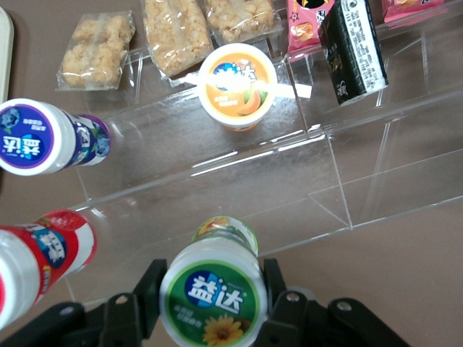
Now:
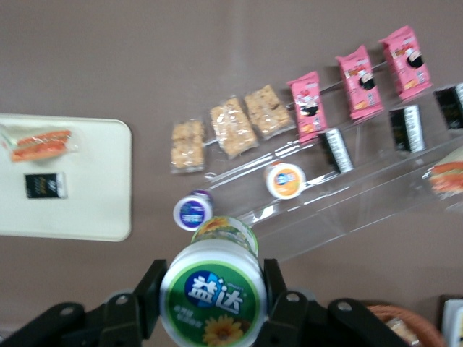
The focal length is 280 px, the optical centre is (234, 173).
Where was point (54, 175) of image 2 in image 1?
out of view
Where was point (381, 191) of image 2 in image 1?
[417, 171]
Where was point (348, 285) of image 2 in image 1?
hidden
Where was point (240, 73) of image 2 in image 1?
out of view
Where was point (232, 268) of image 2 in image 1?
moved
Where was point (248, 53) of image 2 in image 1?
out of view
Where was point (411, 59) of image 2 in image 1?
out of view
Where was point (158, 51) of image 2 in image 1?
out of view
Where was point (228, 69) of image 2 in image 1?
out of view
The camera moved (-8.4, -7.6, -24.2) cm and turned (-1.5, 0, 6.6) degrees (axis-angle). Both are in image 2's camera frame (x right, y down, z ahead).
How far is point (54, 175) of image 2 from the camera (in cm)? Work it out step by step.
Match in image 1: out of view, so can't triangulate
Depth ≈ 59.4 cm
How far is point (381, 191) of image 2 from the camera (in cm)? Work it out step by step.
Match in image 1: (417, 171)
Lens distortion: small
Corrected for the turn = (417, 171) rotated by (1.5, 0, -6.6) degrees = (415, 143)
Disparity in y = 143 - 191 = -48 px
Pixels from centre = 143 - 173 = -30 px
Depth = (focal length * move down - pixels from centre * move ahead) / disparity = (280 * (-7.6) - (-30) * (-24.2)) / (-48) = (-2128 - 726) / (-48) = -2854 / (-48) = 59.5 cm
